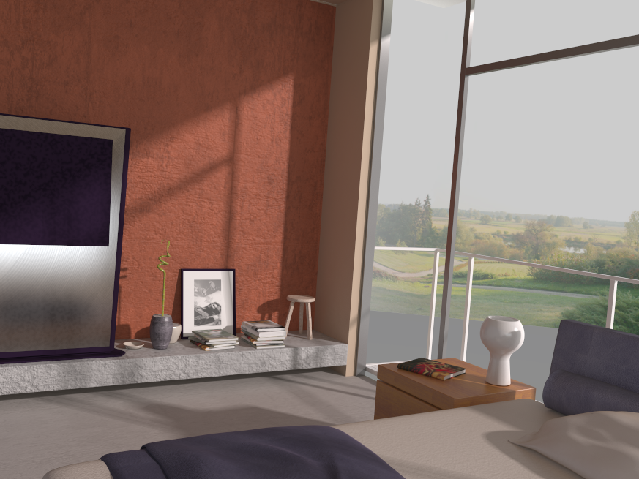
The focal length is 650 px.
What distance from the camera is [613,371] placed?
2.87m

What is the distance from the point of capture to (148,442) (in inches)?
147

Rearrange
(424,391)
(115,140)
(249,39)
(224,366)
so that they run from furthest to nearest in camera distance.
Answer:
(249,39)
(224,366)
(115,140)
(424,391)

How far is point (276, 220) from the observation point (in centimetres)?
558

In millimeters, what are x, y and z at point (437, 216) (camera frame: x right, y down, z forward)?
(3979, -766, 21846)

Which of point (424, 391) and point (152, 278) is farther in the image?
point (152, 278)

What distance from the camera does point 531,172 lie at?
21277 mm

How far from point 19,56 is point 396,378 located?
334 centimetres

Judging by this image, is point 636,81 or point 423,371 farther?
point 636,81

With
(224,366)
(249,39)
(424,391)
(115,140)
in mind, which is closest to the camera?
(424,391)

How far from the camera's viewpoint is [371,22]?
519cm

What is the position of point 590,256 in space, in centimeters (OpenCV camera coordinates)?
(885, 55, 2110)

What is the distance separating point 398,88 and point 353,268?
689 inches

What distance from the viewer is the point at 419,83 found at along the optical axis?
71.2 feet

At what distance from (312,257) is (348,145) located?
106cm

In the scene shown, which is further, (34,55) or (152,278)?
(152,278)

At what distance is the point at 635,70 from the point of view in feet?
67.5

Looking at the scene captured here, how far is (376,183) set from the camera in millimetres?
5330

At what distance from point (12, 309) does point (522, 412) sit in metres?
3.15

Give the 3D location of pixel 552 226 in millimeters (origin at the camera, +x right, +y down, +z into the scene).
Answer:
(7661, -433, 21251)

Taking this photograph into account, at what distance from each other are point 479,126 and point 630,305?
7617 millimetres

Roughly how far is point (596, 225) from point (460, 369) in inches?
764

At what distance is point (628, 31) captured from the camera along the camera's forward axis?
20.5 m
